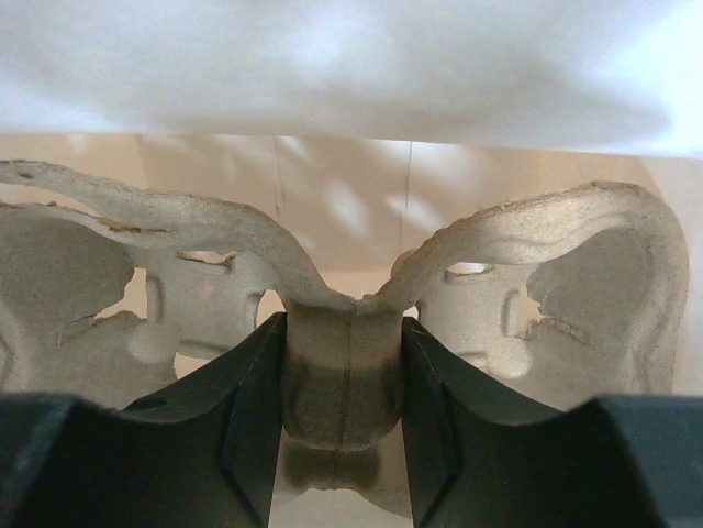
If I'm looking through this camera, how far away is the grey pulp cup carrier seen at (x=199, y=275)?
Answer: 13.8 centimetres
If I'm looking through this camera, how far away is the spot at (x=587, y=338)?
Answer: 14.2 centimetres
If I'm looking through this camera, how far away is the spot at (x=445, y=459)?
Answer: 6.5 centimetres
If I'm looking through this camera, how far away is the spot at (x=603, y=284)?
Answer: 13.6 centimetres
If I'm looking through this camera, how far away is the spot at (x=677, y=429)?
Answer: 3.2 centimetres
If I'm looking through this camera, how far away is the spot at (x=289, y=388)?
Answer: 11.4 centimetres
